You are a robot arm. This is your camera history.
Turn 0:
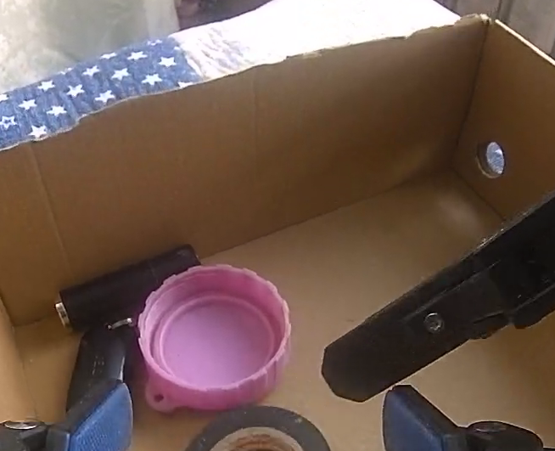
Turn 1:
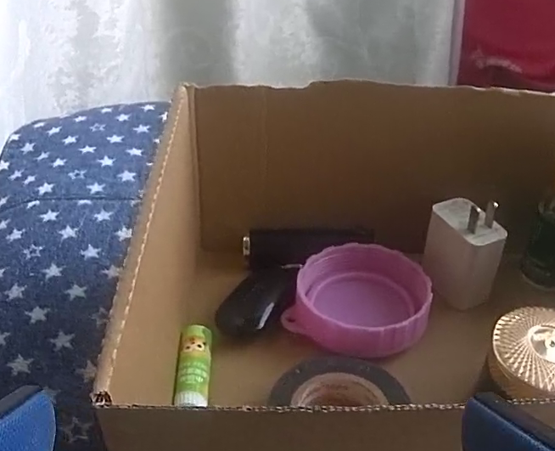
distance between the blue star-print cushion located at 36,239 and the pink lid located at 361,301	215 mm.
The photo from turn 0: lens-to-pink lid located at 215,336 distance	311 mm.
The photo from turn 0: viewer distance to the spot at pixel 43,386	295 mm.
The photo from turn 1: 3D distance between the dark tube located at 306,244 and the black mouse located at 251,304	55 mm.
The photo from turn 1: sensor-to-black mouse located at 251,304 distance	335 mm.
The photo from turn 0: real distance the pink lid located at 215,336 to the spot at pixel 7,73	880 mm.
